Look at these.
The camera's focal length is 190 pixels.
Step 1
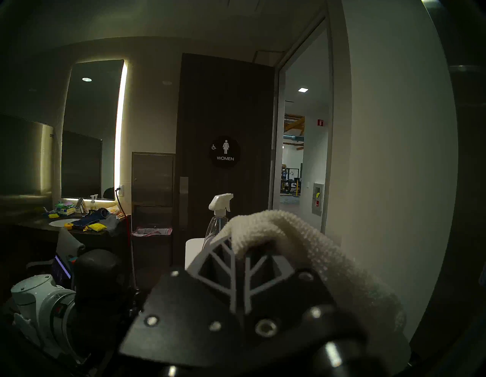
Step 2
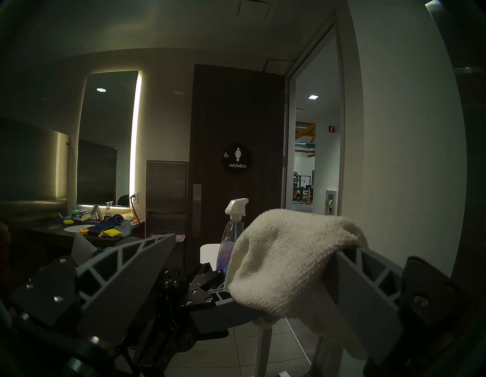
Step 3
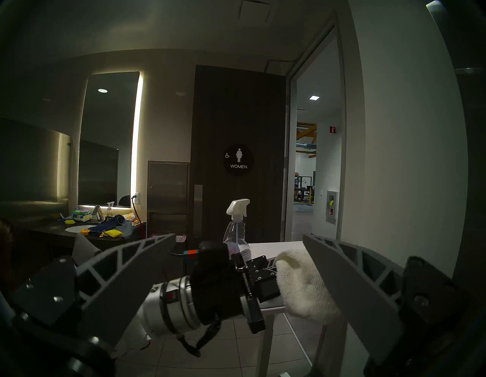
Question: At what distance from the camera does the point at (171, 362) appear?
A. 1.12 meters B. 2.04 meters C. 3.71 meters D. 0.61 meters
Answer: A

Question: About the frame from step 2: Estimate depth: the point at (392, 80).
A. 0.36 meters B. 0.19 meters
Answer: A

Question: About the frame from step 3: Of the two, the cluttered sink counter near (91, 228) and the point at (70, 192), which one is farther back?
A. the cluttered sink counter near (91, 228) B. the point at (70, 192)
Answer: B

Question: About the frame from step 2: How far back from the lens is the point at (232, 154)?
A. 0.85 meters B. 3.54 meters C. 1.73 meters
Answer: C

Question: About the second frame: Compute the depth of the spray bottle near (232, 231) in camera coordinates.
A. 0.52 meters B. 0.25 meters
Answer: A

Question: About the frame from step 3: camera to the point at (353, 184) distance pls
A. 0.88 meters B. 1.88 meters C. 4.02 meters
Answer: A

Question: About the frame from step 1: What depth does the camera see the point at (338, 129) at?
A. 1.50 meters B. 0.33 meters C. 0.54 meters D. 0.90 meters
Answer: D

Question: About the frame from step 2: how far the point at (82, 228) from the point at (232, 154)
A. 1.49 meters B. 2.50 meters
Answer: A

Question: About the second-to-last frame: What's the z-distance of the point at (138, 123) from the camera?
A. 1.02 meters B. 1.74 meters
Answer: B

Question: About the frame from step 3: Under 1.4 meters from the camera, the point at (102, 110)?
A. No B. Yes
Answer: A

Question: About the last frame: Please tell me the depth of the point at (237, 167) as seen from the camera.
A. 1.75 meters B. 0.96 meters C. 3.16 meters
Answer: A

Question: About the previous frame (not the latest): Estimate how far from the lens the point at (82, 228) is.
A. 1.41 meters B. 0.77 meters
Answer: A

